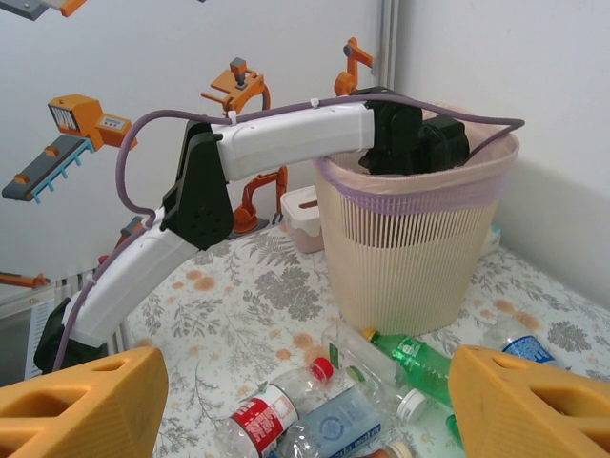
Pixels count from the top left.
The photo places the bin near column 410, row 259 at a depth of 48.5 centimeters.
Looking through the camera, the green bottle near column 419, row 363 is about 49.4 centimeters away.
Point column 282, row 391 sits 46.9 centimeters from the camera.
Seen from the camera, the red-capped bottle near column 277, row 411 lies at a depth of 44.7 centimeters.
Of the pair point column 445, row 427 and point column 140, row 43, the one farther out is point column 140, row 43.
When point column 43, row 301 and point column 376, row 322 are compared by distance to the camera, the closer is point column 376, row 322.
